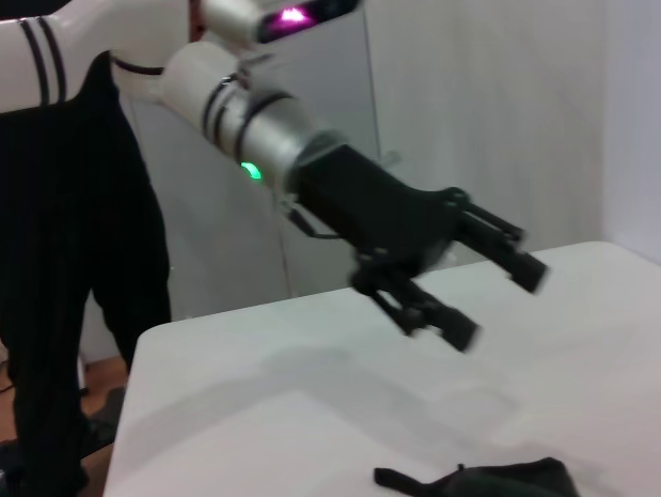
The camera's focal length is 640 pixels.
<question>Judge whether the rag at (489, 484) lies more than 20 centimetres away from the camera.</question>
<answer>yes</answer>
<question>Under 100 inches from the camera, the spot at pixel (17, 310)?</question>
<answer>yes</answer>
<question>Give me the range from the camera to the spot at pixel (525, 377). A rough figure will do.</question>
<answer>around 55 centimetres</answer>
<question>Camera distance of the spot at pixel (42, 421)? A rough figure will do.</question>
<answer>around 139 centimetres</answer>
